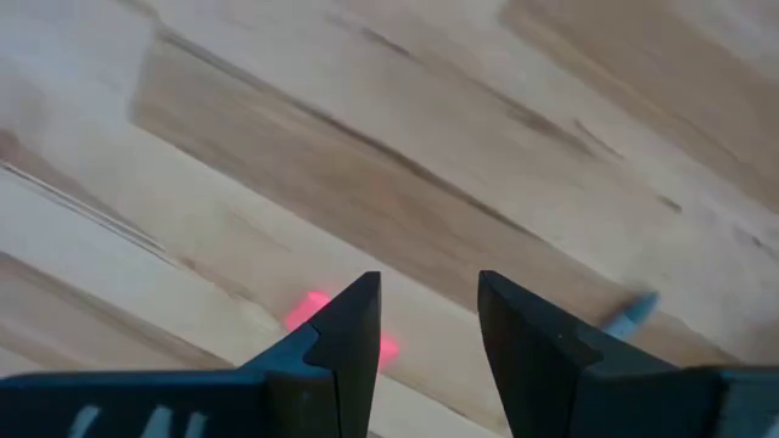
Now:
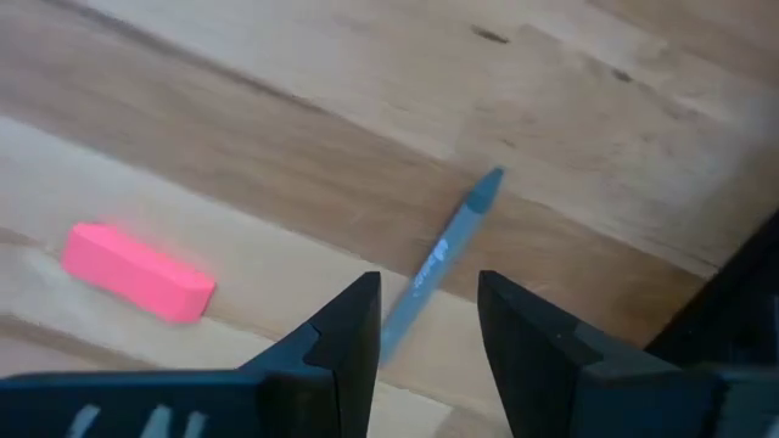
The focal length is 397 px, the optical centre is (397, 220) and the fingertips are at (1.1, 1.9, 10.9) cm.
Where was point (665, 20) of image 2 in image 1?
out of view
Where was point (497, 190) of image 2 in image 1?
[652, 307]
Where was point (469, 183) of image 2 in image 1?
[628, 298]
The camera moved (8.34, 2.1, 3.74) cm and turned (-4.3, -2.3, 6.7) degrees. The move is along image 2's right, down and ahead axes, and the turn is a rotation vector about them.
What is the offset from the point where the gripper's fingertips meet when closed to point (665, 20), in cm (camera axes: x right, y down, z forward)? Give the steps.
Same point in image 1: out of view, so can't triangulate
Depth by eye ≈ 10.3 cm
Right of the camera = (x − centre x) × depth ÷ focal length = (665 − 397) × 10.3 ÷ 397 = 7.0 cm
Down from the camera = (y − centre y) × depth ÷ focal length = (20 − 220) × 10.3 ÷ 397 = -5.2 cm
Offset = (right, down, depth) − fingertips = (7.0, -5.2, 10.3) − (1.1, 1.9, 10.9) = (5.9, -7.1, -0.6) cm
Would closing now pinch that exact spot? no
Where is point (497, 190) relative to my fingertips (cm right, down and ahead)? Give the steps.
Same point in image 1: (652, 307)
Lens distortion: small
With the camera's turn undone = (652, 307) rotated by (4.3, 2.3, -6.7) degrees = (679, 247)
Parallax in x = 679 − 497 = 182 px
Pixels from centre = 679 − 397 = 282 px
Depth = (focal length × move right − pixels from centre × move ahead) ÷ parallax = (397 × 8.34 − 282 × 3.74) ÷ 182 = (3310.98 − 1054.68) ÷ 182 = 2256.3 ÷ 182 = 12.4 cm
Right of the camera = (x − centre x) × depth ÷ focal length = (497 − 397) × 12.4 ÷ 397 = 3.1 cm
Down from the camera = (y − centre y) × depth ÷ focal length = (190 − 220) × 12.4 ÷ 397 = -0.9 cm
Offset = (right, down, depth) − fingertips = (3.1, -0.9, 12.4) − (1.1, 1.9, 10.9) = (2.0, -2.8, 1.5) cm
Would closing now pinch that exact spot? no
